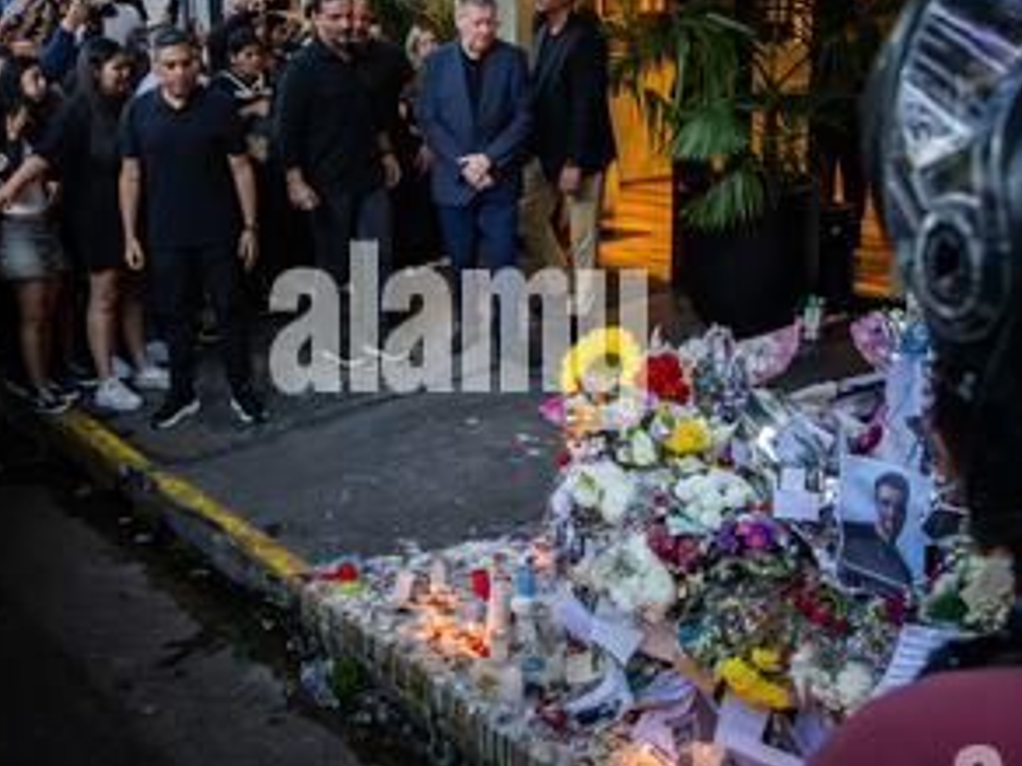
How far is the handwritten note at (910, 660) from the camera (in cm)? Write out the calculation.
Edge pixels: (941, 626), (873, 695)
True size ≈ 21.1 cm
Apparent size = √((941 - 873)² + (695 - 626)²) = 97 px
Focal length ≈ 1190 px
Depth = focal length × true size / apparent size = 1190 × 21.1 / 97 = 258.9 cm
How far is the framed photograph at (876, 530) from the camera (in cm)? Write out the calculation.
Edge pixels: (885, 460), (885, 587)
True size ≈ 30.8 cm
Apparent size = 587 - 460 = 127 px
Depth = focal length × true size / apparent size = 1190 × 30.8 / 127 = 288.6 cm
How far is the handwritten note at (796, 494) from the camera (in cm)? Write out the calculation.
Edge pixels: (796, 467), (796, 521)
True size ≈ 13.9 cm
Apparent size = 521 - 467 = 54 px
Depth = focal length × true size / apparent size = 1190 × 13.9 / 54 = 306.3 cm
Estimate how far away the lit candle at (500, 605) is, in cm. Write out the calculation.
Edge pixels: (501, 578), (497, 633)
True size ≈ 17.6 cm
Apparent size = √((501 - 497)² + (633 - 578)²) = 55 px
Depth = focal length × true size / apparent size = 1190 × 17.6 / 55 = 380.8 cm
